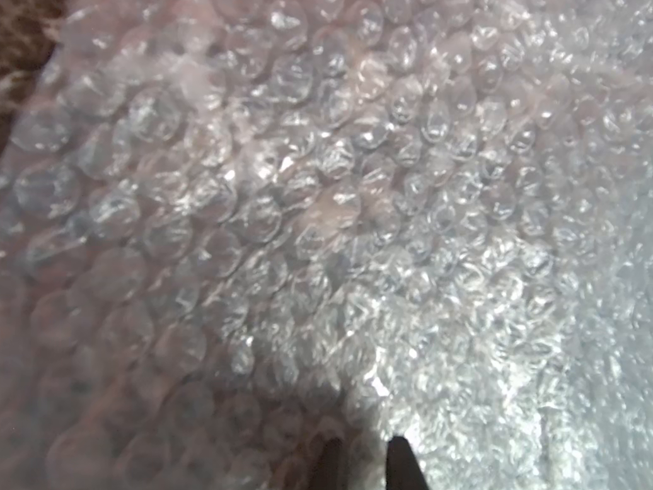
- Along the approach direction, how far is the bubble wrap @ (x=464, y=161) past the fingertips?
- Around 4.8 cm forward.
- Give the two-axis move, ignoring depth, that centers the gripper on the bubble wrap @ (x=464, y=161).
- Slide 2.7 cm to the right and 4.9 cm up.
